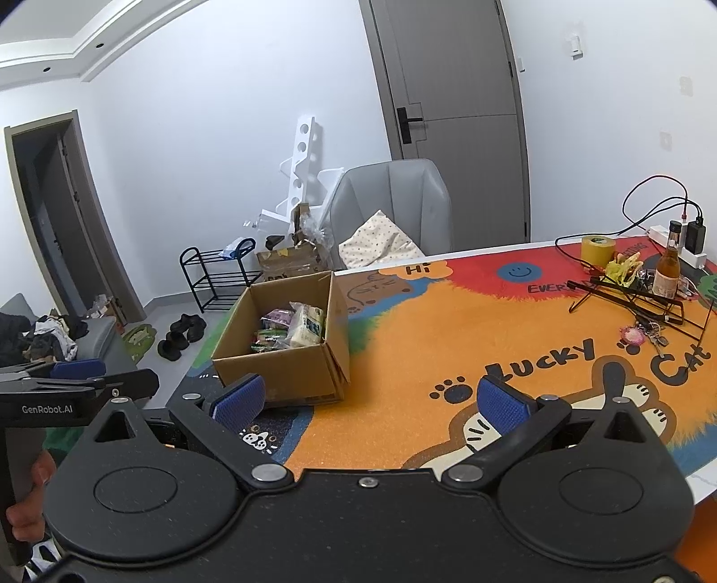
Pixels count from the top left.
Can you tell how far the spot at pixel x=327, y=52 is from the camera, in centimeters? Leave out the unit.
168.5
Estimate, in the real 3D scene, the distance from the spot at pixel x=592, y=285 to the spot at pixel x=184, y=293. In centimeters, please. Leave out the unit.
294.1
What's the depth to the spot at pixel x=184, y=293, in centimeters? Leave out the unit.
265.0
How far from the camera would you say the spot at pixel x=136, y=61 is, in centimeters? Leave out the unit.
163.7
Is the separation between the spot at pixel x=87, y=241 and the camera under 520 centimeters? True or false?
true
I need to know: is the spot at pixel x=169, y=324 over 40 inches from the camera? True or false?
true
